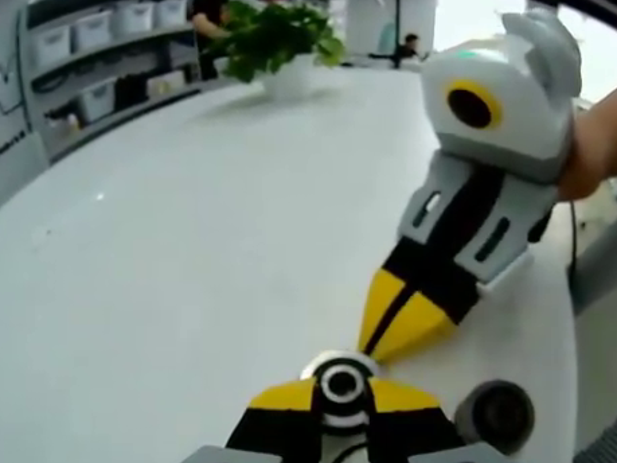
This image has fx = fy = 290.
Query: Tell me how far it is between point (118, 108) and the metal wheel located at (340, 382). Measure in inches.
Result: 92.4 inches
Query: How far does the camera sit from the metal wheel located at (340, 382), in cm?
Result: 11.9 centimeters
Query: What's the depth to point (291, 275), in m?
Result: 0.203 meters
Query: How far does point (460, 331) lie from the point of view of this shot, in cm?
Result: 15.1 centimeters
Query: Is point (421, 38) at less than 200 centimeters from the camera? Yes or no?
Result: no
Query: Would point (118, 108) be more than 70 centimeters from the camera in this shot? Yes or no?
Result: yes
